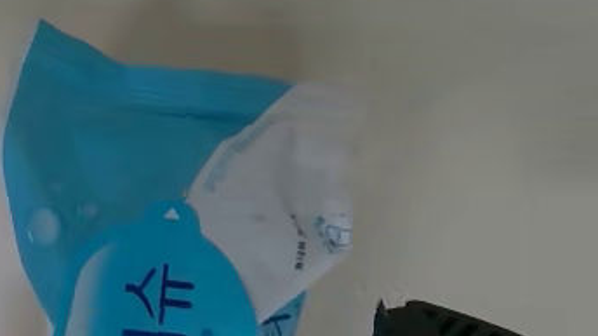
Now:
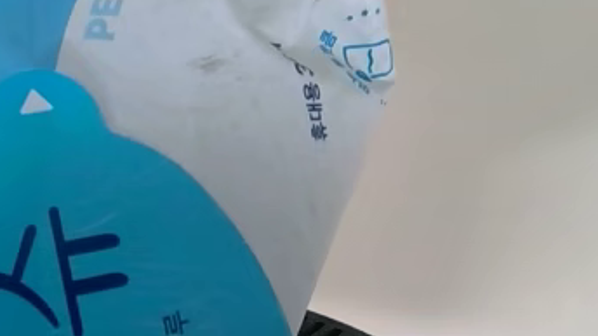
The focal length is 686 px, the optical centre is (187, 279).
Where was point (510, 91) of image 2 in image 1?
[513, 228]
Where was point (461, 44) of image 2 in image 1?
[482, 179]
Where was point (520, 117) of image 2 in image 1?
[516, 252]
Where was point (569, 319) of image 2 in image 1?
out of view
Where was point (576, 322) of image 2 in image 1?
out of view
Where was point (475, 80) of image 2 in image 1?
[486, 212]
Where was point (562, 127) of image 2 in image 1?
[548, 269]
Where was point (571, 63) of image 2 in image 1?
[568, 218]
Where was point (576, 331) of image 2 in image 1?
out of view
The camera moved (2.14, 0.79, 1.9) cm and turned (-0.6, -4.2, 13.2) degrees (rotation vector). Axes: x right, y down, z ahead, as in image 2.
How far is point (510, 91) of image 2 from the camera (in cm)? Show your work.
In image 1: (513, 228)
Lens distortion: small
Without the rotation = (513, 228) rotated by (0.6, 4.2, -13.2) degrees = (555, 137)
Shift in y = 137 - 91 = 46 px
Pixels from centre = 137 - 279 = -142 px
Depth = (focal length * move down - pixels from centre * move ahead) / shift = (686 * 0.79 - (-142) * 1.9) / 46 = (541.94 - (-269.8)) / 46 = 811.74 / 46 = 17.6 cm
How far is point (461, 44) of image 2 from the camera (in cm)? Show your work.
In image 1: (482, 179)
Lens distortion: small
Without the rotation = (482, 179) rotated by (0.6, 4.2, -13.2) degrees = (511, 95)
Shift in y = 95 - 44 = 51 px
Pixels from centre = 95 - 279 = -184 px
Depth = (focal length * move down - pixels from centre * move ahead) / shift = (686 * 0.79 - (-184) * 1.9) / 51 = (541.94 - (-349.6)) / 51 = 891.54 / 51 = 17.5 cm
